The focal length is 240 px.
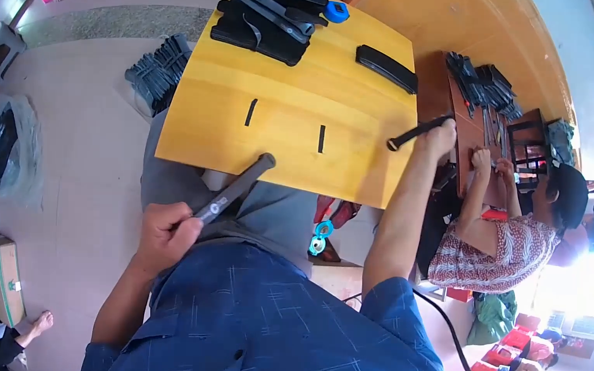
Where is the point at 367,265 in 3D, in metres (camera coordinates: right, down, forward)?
(0.124, 0.137, 0.386)

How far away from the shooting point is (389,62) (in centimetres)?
55.5

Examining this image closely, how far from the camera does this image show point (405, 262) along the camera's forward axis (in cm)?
36.3

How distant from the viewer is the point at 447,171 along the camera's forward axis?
1167 millimetres

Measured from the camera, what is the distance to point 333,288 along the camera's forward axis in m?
0.76

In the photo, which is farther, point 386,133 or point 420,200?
point 386,133

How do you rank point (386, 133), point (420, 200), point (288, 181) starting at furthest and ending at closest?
point (386, 133), point (288, 181), point (420, 200)

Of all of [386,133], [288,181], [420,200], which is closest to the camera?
[420,200]

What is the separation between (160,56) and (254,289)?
856 millimetres

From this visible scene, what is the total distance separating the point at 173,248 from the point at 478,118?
103.6cm

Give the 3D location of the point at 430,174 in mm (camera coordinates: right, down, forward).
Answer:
(248, -22, 397)

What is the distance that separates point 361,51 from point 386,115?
18.1cm

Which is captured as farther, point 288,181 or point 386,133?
point 386,133

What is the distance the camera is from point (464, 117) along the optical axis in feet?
2.17

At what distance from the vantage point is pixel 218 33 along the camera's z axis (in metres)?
0.41

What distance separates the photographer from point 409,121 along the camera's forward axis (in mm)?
593

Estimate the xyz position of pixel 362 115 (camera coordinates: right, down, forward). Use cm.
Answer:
(15.5, -16.6, 53.2)

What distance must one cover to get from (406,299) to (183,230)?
0.31 m

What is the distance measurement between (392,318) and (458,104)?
0.76 m

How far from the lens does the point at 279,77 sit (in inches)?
18.78

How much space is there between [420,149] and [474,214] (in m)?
0.35

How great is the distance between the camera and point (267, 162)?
405 millimetres
